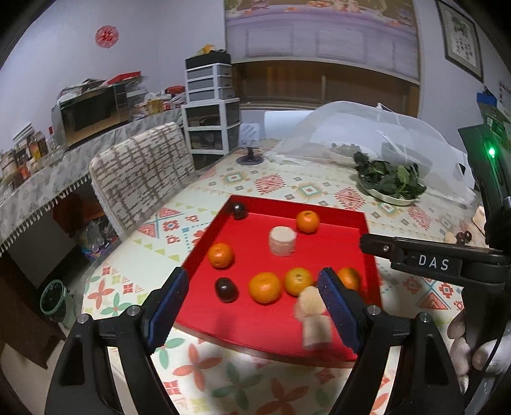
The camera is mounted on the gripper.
Could you estimate how far the dark fruit located at (x=226, y=290) is from the camera (inches)? No need to be exact. Format: JSON -> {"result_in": 8}
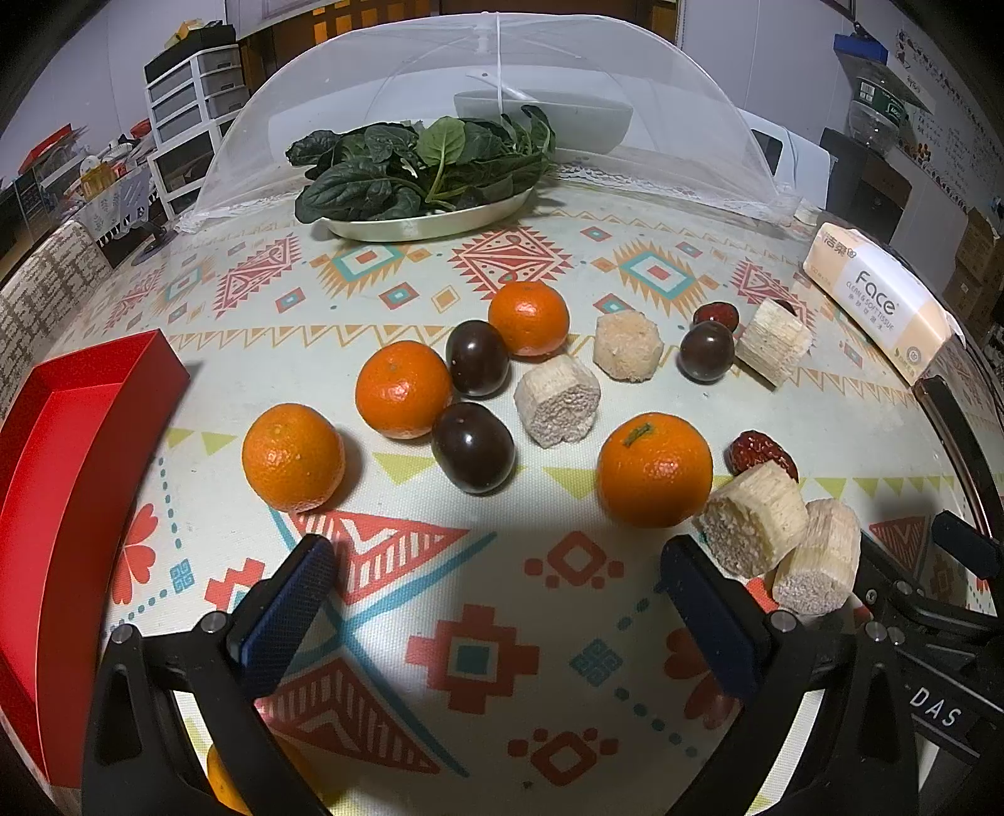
Could you estimate how far the big orange located at (x=528, y=312) is from the camera (inches)? No need to be exact. Format: JSON -> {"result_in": 6}
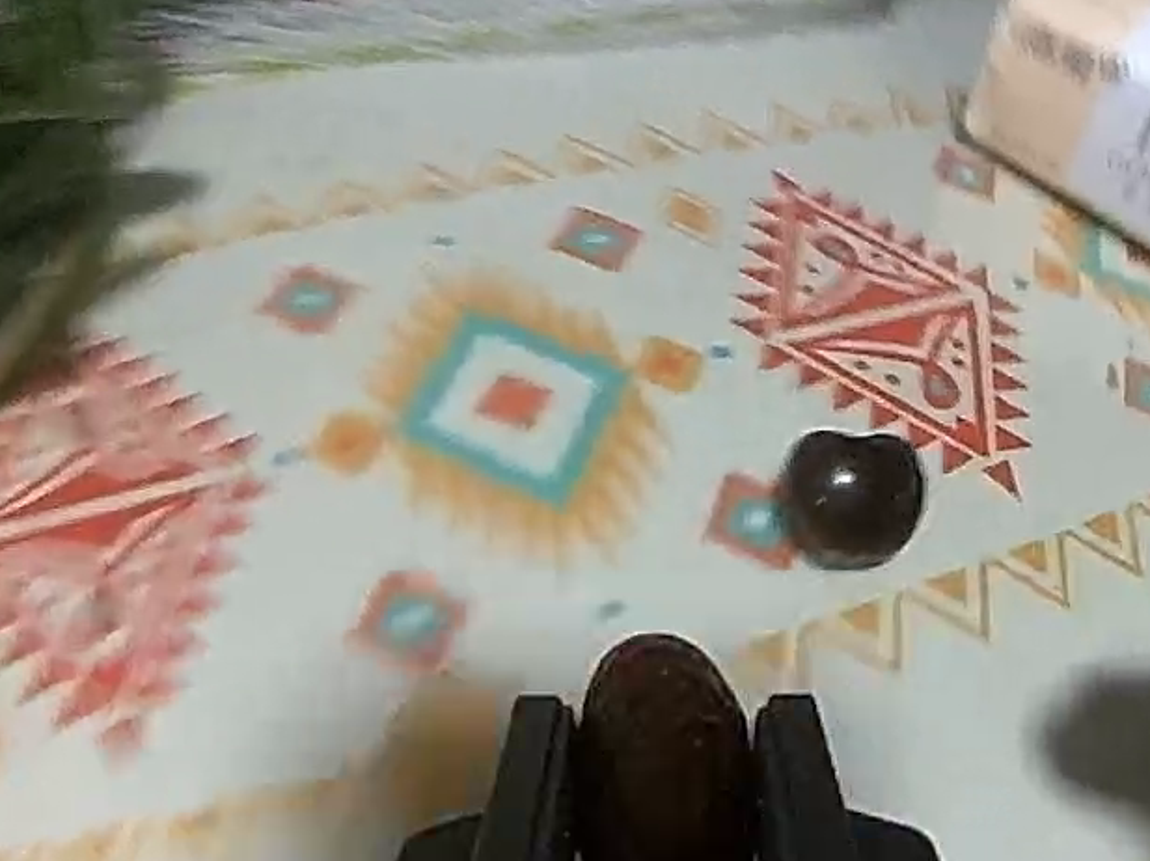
Could you estimate how far the dark fruit located at (x=845, y=485) is from the camera (inches)? No need to be exact. Format: JSON -> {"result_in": 8}
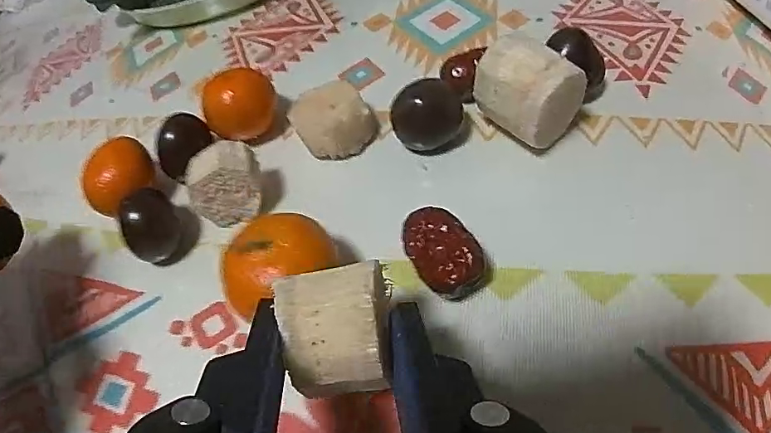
Could you estimate how far the dark red date located at (x=443, y=252) is from the camera (inches)? No need to be exact. Format: JSON -> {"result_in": 6}
